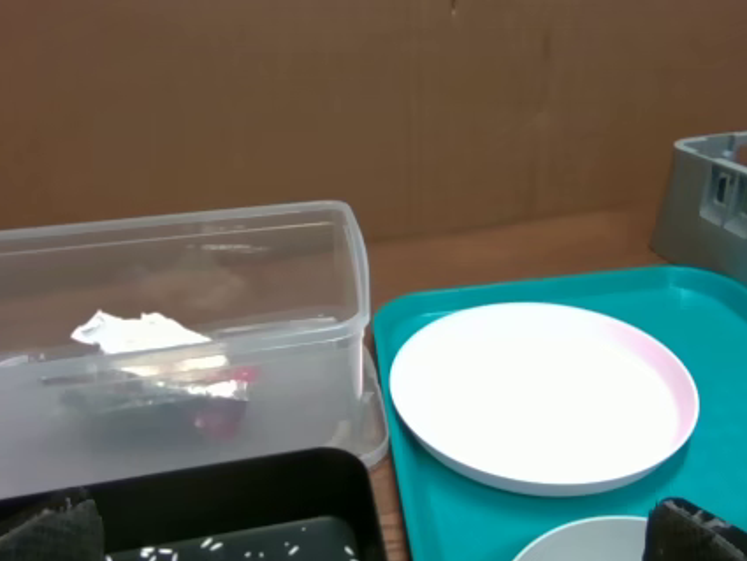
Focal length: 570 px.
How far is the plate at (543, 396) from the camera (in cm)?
34.1
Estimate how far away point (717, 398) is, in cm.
36.5
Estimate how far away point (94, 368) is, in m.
0.268
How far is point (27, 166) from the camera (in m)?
0.528
